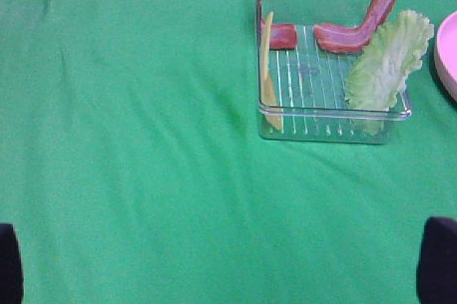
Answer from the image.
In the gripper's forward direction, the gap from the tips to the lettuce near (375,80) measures 35.4 cm.
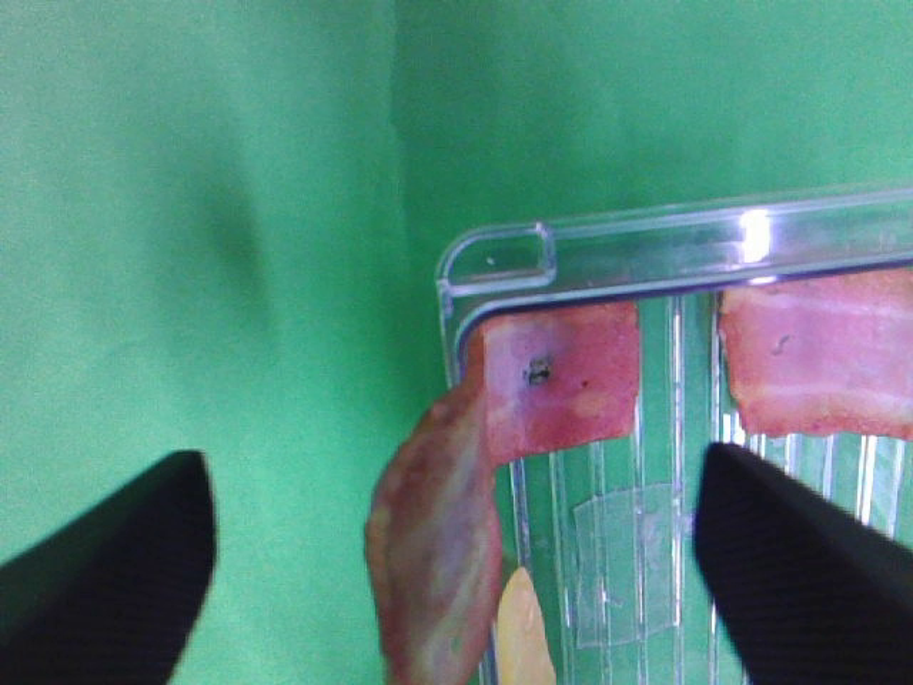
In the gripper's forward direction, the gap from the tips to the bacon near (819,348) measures 6.3 cm.
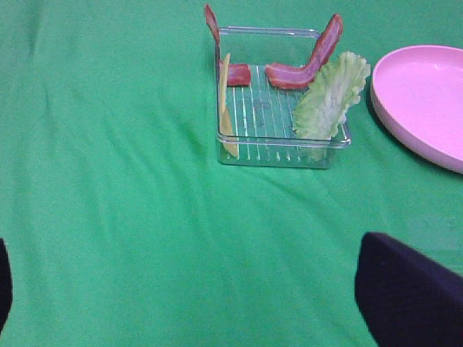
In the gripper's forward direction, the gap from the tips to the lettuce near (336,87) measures 34.8 cm.
